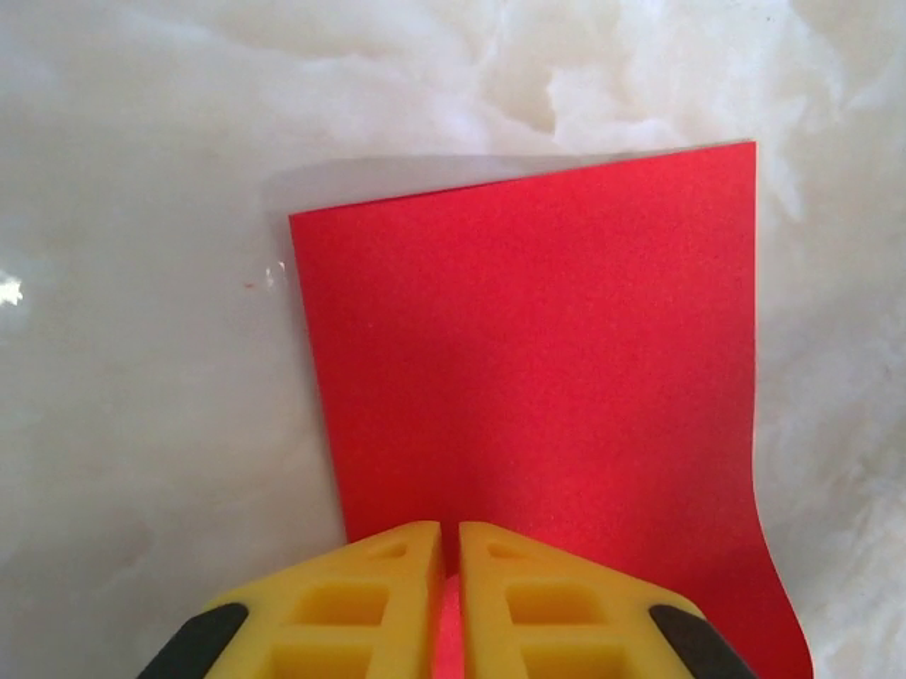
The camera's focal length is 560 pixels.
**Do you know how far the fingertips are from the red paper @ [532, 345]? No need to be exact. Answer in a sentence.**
The gap is 4 centimeters.

